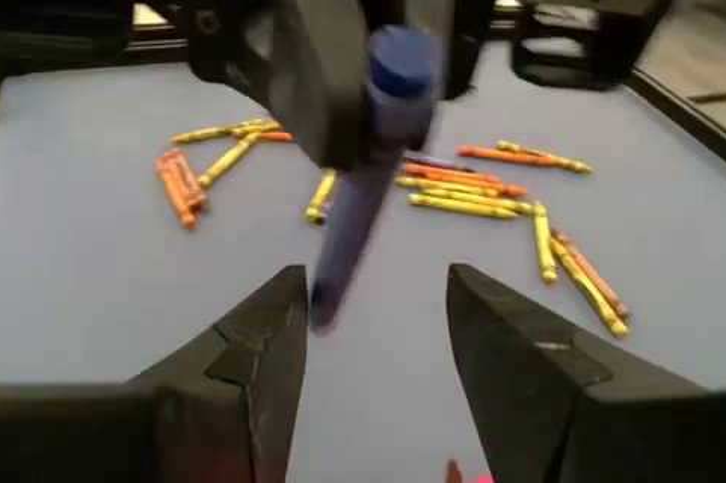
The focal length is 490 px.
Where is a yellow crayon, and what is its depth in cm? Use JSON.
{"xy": [613, 323], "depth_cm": 34.2}
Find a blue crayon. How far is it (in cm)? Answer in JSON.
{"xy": [405, 50], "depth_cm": 5.8}
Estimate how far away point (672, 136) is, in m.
0.523
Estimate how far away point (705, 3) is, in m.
3.454
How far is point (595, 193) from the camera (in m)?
0.449
